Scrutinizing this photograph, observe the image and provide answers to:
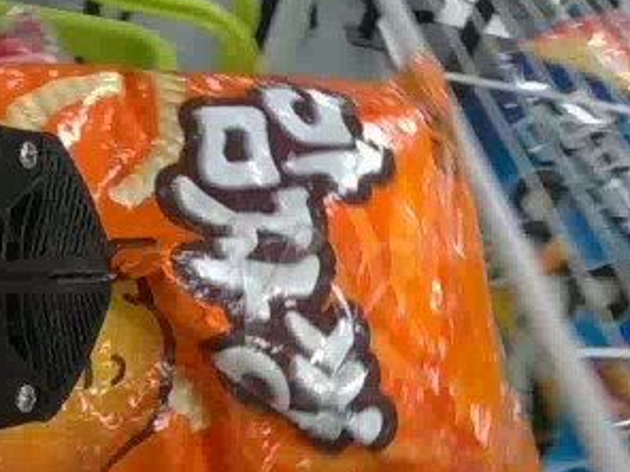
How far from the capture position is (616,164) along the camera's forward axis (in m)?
0.47

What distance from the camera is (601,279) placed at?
17.86 inches

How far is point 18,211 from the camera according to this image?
0.15 m

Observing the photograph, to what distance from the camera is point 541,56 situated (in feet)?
1.73

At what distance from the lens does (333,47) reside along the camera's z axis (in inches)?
90.23

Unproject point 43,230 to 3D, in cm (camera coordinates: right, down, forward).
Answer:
(-5.0, -0.1, 15.9)

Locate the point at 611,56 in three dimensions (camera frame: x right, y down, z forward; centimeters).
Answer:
(18.9, -11.5, 52.4)

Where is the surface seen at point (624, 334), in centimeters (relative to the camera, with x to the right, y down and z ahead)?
(16.7, 5.3, 43.7)

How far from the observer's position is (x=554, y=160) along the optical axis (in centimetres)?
50.2

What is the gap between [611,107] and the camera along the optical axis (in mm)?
489

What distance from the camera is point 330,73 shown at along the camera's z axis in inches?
86.52

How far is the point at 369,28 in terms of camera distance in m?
2.36
